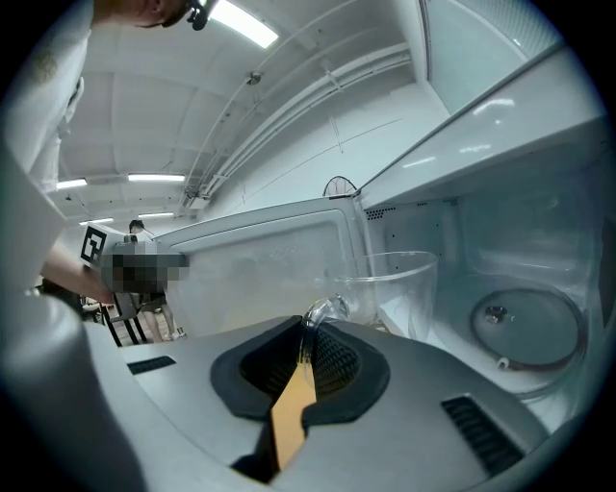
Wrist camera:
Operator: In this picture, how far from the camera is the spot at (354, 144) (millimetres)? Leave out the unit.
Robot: 1666
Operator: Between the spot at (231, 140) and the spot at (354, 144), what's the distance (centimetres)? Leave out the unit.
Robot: 271.9
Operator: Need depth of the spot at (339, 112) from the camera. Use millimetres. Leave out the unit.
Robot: 1697
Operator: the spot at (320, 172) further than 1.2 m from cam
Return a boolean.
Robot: True
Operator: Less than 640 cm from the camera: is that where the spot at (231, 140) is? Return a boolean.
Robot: True
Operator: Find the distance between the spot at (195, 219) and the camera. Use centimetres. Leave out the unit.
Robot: 470.0
